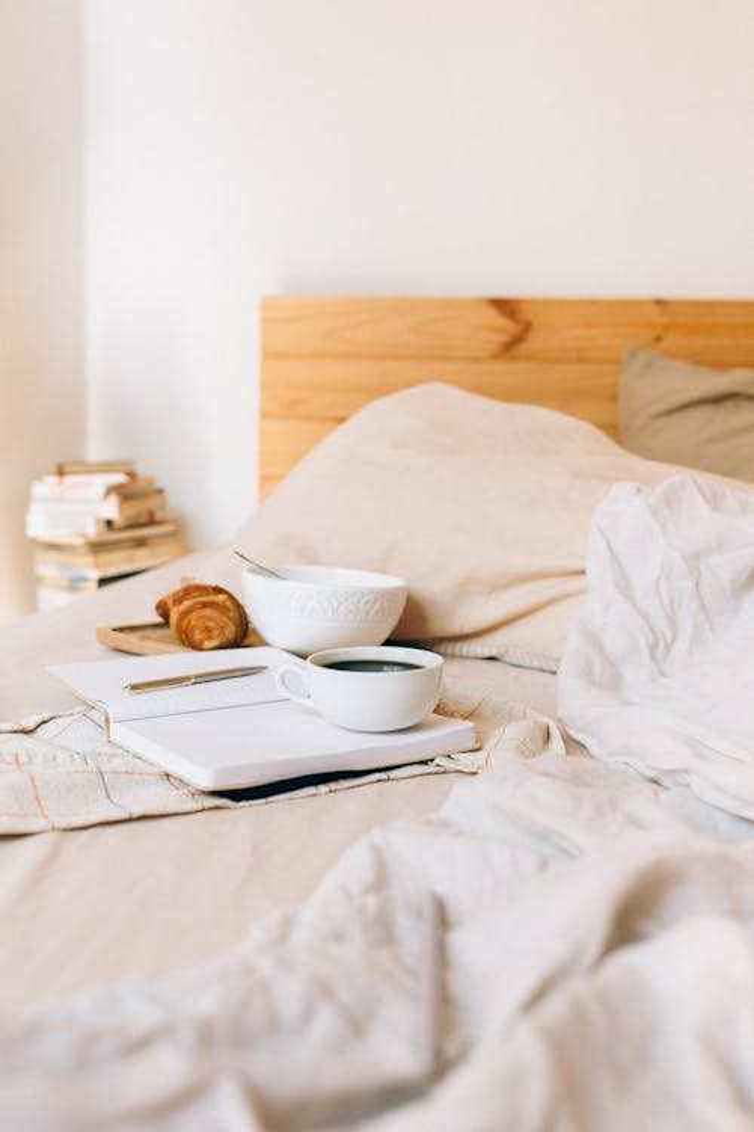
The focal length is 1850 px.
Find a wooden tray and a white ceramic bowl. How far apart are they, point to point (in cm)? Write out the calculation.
Wooden tray: pixel (151, 639), depth: about 180.9 cm
White ceramic bowl: pixel (323, 607), depth: about 174.9 cm
Offset across the image: about 17.3 cm
Depth offset = 180.9 - 174.9 = 6.0 cm
Straight-line distance = sqrt(offset across the image^2 + depth offset^2) = sqrt(17.3^2 + 6.0^2) = 18.3 cm
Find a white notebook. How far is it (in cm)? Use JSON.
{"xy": [240, 723], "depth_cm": 149.1}
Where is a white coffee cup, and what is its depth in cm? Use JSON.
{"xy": [367, 685], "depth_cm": 145.6}
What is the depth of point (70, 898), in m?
1.223
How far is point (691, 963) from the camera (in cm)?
104.2
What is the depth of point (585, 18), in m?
2.591
